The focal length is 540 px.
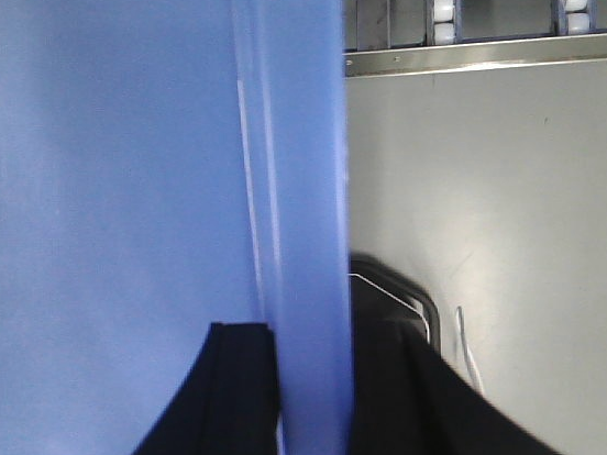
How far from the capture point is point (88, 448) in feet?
0.63

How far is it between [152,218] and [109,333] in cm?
4.0

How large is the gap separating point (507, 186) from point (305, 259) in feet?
3.16

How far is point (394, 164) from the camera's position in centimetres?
103.5

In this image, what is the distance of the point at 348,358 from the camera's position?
98 mm

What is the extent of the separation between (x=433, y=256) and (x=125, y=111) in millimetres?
898

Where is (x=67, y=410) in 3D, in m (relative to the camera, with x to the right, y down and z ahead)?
(-0.080, 0.062, 0.189)

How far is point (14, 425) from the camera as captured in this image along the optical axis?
192mm

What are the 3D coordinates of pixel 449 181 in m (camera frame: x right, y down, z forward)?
(0.271, -0.085, 1.007)

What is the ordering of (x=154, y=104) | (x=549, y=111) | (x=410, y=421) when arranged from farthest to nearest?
(x=549, y=111) → (x=154, y=104) → (x=410, y=421)

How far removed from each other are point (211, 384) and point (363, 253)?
1168 mm

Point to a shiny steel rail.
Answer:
(505, 51)

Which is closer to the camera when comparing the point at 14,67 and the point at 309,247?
the point at 309,247

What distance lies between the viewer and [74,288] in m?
0.17

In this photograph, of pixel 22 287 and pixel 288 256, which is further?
pixel 22 287

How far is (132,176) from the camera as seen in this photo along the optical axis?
0.17 meters

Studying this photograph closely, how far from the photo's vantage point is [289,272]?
0.10m

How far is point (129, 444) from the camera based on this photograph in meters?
0.19
